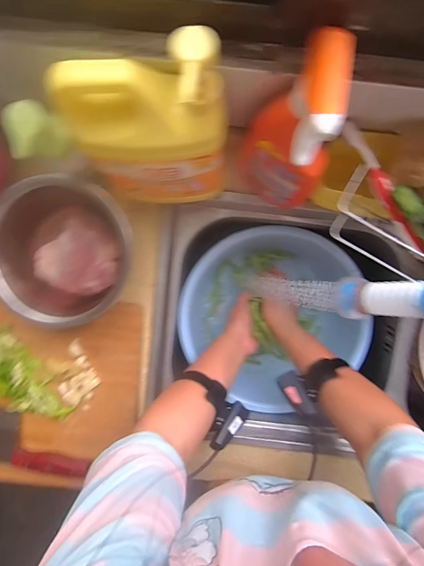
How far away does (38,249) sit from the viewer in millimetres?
447

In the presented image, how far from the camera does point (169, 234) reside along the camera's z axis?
1.599ft

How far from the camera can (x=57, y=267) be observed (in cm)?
44.7

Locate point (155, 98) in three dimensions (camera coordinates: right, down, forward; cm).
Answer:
(-4.7, -15.4, 26.7)

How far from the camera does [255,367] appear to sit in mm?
662

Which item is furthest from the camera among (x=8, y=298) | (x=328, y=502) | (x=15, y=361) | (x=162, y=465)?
(x=15, y=361)

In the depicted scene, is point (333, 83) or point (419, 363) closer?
point (333, 83)

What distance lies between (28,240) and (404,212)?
478 mm

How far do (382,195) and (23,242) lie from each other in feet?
1.514

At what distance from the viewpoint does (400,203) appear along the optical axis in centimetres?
35.8

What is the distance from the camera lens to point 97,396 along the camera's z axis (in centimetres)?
50.1

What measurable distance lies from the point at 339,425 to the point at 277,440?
0.131 meters

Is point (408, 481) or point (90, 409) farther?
point (90, 409)

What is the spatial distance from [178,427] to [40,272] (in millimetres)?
282

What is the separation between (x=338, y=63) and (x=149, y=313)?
391 millimetres

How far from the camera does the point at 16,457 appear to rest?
509mm

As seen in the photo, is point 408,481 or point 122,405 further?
point 122,405

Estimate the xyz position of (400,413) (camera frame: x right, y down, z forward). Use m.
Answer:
(0.235, 0.162, 0.396)

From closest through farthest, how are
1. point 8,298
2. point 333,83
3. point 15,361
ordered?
point 333,83
point 8,298
point 15,361

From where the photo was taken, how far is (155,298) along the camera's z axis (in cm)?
50.1

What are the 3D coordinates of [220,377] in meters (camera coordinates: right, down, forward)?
(0.012, 0.137, 0.462)

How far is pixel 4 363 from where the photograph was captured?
47.7cm

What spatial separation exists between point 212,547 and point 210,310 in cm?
43.0
